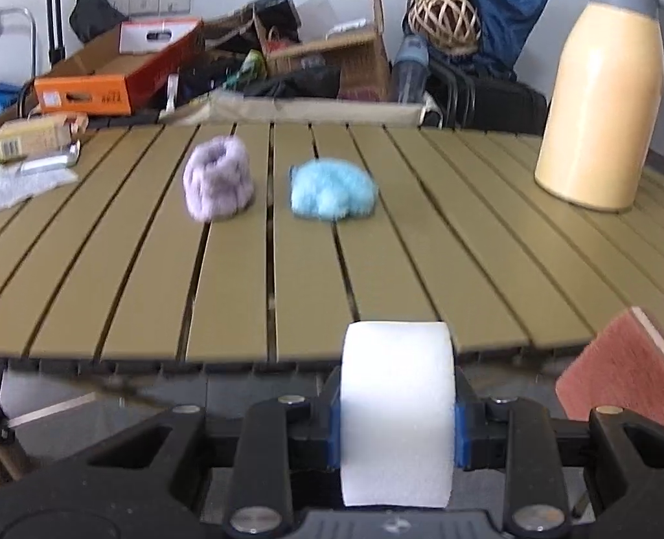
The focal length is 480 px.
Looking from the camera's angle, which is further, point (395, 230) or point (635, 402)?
point (395, 230)

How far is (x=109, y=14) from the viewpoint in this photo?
1021mm

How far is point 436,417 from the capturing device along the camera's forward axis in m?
0.111

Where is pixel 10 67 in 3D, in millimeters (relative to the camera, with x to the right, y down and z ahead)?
(-964, -567, 1090)

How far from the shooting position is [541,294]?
0.375 metres

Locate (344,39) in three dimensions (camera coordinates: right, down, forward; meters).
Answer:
(0.014, -0.428, 0.830)

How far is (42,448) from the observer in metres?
0.762

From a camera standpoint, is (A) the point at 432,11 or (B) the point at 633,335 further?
(A) the point at 432,11

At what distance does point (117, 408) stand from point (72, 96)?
0.594 metres

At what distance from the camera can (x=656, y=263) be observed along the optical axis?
0.429 metres

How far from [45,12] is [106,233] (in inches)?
42.58

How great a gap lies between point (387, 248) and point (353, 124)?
403mm

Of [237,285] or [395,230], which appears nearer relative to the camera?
[237,285]

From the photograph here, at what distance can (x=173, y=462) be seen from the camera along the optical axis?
0.077 m

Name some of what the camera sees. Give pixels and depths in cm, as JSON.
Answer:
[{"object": "white foam disc", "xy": [398, 378], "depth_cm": 11.6}, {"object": "tall yellow jug", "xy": [604, 87], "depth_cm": 46.5}, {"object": "slatted olive table", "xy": [79, 281], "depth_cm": 36.7}]

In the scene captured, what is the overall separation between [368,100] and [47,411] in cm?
75.8

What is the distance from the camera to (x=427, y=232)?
1.515 ft

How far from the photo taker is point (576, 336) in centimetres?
32.8
